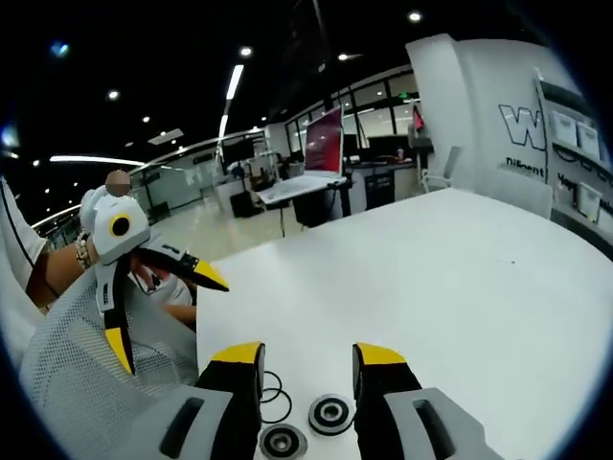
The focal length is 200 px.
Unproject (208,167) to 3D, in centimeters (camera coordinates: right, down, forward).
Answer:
(-235.1, -179.8, 407.3)

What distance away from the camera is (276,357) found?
225 millimetres

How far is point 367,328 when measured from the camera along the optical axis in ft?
0.817

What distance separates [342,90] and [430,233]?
3905mm

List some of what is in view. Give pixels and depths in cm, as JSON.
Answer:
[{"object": "wheels", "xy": [333, 414], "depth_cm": 13.7}]

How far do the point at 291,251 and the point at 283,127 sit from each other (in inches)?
189.35

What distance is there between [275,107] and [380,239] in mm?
4421

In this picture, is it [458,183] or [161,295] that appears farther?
[458,183]

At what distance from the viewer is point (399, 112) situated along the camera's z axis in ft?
7.822

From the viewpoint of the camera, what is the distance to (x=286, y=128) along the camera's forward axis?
4319mm

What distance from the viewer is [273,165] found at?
11.983ft

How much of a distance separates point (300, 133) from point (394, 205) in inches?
171.60

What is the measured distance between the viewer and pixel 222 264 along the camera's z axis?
46.9cm

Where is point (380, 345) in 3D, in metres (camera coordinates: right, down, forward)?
(0.089, 0.126, 0.219)

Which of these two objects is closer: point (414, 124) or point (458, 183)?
point (458, 183)

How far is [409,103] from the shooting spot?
217.1cm

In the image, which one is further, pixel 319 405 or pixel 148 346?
pixel 148 346

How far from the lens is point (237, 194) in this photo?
10.328 feet
